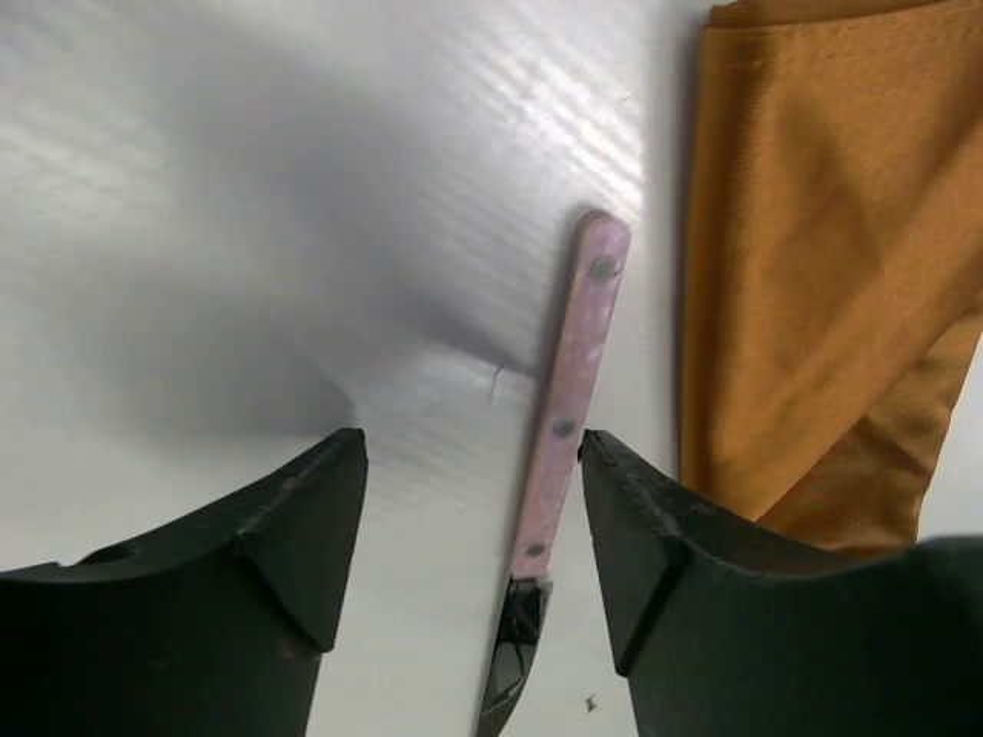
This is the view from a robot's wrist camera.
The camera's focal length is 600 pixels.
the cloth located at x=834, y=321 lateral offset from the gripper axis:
Right: 9.2 cm.
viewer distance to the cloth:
15.1 cm.
